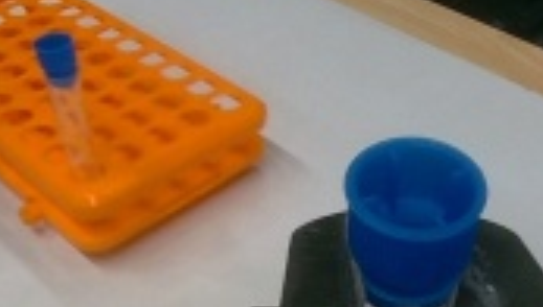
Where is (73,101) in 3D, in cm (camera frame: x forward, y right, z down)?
(31.3, -8.6, -2.2)

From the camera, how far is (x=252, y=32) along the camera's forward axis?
55.6cm

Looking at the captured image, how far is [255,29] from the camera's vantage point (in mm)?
562

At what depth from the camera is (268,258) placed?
1.174ft

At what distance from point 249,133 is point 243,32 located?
0.19 m

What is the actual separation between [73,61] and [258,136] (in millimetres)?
131

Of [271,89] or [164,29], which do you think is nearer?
[271,89]

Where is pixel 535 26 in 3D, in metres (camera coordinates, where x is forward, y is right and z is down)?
(1.787, 0.693, -0.332)

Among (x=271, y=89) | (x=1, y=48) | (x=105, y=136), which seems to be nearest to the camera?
(x=105, y=136)

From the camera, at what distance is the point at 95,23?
1.550 ft

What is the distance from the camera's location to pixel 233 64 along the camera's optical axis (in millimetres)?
518

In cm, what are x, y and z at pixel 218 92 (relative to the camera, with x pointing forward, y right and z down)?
(39.9, -2.9, -3.4)

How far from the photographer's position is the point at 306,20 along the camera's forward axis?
574 millimetres

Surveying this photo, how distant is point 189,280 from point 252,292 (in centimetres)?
3.3

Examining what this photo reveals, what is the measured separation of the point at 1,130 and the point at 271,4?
28.6 cm

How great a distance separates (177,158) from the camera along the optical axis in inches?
14.00

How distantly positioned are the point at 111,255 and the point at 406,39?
0.985 ft

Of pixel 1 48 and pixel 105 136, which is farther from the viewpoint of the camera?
pixel 1 48

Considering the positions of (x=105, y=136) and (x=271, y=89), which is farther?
(x=271, y=89)

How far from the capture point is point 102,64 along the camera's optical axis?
1.394 ft

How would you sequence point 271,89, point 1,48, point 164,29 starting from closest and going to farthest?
point 1,48 → point 271,89 → point 164,29

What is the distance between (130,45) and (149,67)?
0.04 meters

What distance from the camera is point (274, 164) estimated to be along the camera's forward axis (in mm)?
422
